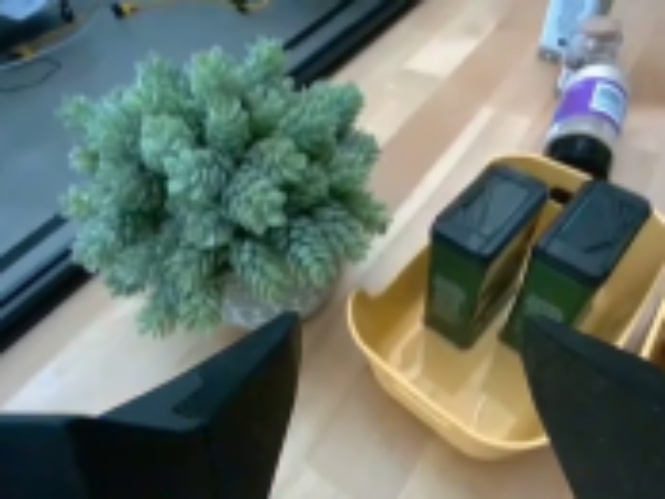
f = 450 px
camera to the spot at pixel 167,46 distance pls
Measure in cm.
Approx. 234.3 centimeters
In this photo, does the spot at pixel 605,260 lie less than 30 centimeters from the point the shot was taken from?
Yes
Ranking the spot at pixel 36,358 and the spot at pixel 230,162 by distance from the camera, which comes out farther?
The spot at pixel 36,358
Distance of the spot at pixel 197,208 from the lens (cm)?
Approx. 17.8 centimeters
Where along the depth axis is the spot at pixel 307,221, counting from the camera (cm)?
Approx. 19.2 centimeters
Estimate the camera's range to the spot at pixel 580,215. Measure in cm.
Approx. 18.7 centimeters
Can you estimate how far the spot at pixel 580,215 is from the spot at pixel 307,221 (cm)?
Approx. 11.7 centimeters
